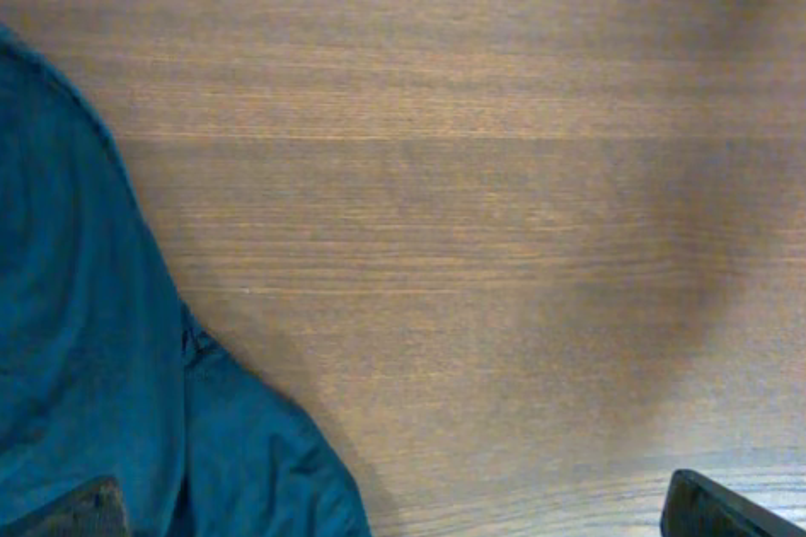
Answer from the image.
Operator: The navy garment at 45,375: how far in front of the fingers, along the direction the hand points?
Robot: around 188mm
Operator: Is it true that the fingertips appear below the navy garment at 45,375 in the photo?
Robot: yes
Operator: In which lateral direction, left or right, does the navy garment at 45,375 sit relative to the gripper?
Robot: left
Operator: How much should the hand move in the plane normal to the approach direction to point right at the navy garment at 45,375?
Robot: left by 199mm, down by 98mm
